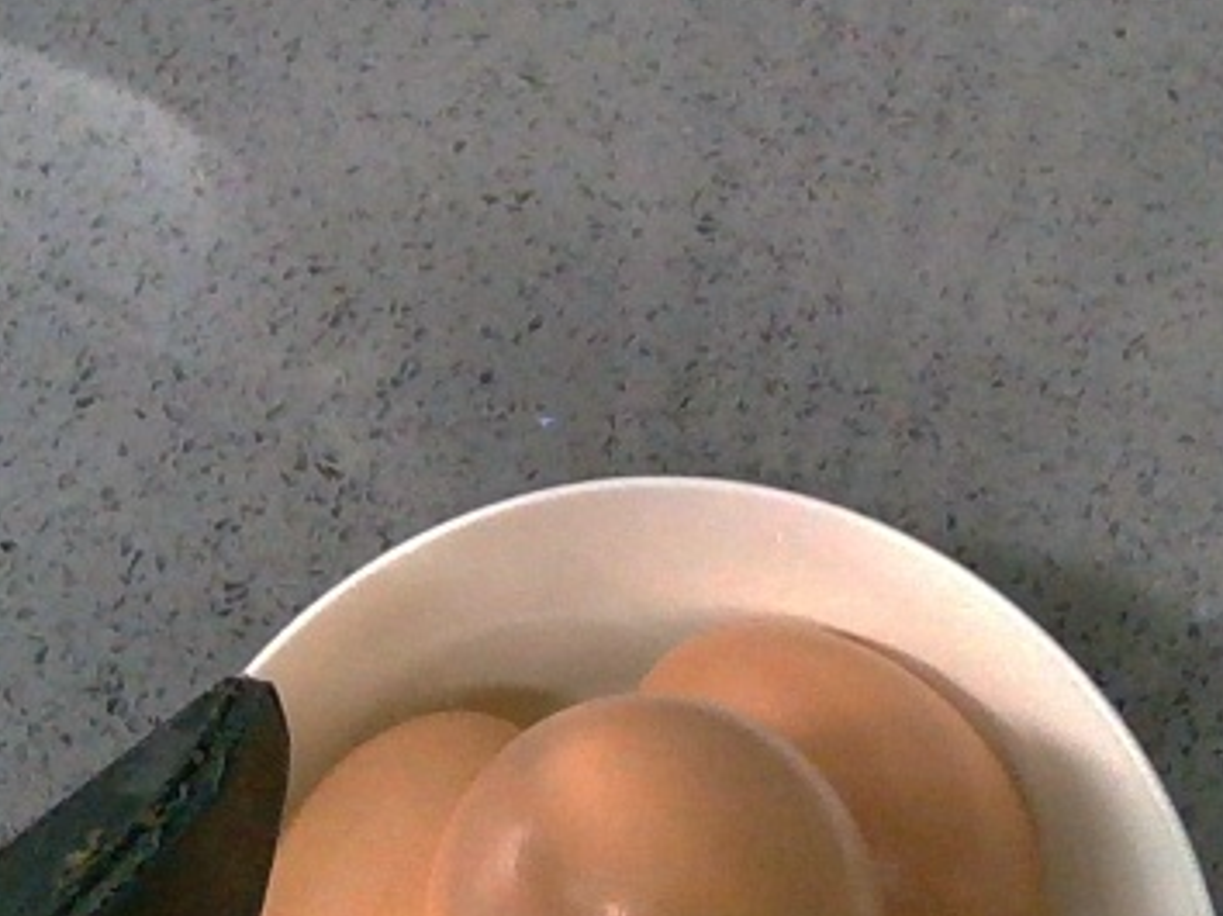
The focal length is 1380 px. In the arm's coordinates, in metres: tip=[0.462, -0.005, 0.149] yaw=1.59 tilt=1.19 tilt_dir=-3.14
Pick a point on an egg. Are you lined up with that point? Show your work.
Egg: at (658, 914)
Where the gripper would land if it went straight down: (790, 826)
Error right in the picture ≈ -0.010 m
Error up in the picture ≈ -0.007 m
Picture right, in the arm's axes = (cos(yaw), sin(yaw)) = (cos(1.59), sin(1.59)) = (-0.019, 1.000)
Picture up, in the arm's axes = (-sin(yaw), cos(yaw)) = (-1.000, -0.019)
Move = error right × picture right + error up × picture up = -0.010 × (-0.019, 1.000) + (-0.007) × (-1.000, -0.019) = (0.007, -0.010) m
Target = tip + move = (0.462, -0.005) + (0.007, -0.010) = (0.469, -0.015) m
Length of the move = √(0.007² + (-0.010)²) = 0.012 m
Lined up (within 0.02 m)? 0.012 < 0.02, so yes
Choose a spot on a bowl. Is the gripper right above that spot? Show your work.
Bowl: at (582, 582)
Where the gripper would land if it went straight down: (790, 826)
Error right in the picture ≈ -0.021 m
Error up in the picture ≈ 0.047 m
Picture right, in the arm's axes = (cos(yaw), sin(yaw)) = (cos(1.59), sin(1.59)) = (-0.019, 1.000)
Picture up, in the arm's axes = (-sin(yaw), cos(yaw)) = (-1.000, -0.019)
Move = error right × picture right + error up × picture up = -0.021 × (-0.019, 1.000) + 0.047 × (-1.000, -0.019) = (-0.047, -0.022) m
Target = tip + move = (0.462, -0.005) + (-0.047, -0.022) = (0.415, -0.027) m
Length of the move = √((-0.047)² + (-0.022)²) = 0.052 m
Lined up (within 0.02 m)? 0.052 ≥ 0.02, so no
